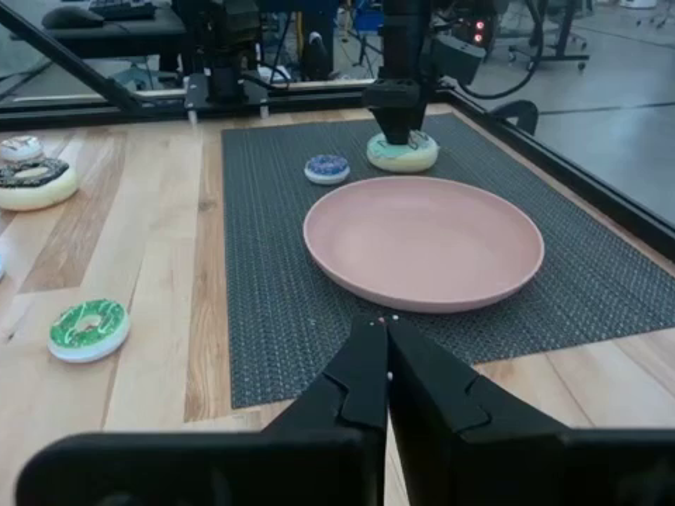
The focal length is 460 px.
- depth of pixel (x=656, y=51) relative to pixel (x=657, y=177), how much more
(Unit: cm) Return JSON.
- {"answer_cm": 195.5}
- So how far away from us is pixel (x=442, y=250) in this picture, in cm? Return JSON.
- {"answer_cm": 39.2}
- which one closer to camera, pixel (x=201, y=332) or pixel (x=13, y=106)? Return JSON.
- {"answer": "pixel (x=201, y=332)"}
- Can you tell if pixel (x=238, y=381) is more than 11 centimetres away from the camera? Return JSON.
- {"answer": true}
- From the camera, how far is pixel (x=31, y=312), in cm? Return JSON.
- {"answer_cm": 33.5}
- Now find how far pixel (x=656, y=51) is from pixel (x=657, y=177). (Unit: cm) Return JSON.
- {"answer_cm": 281.8}
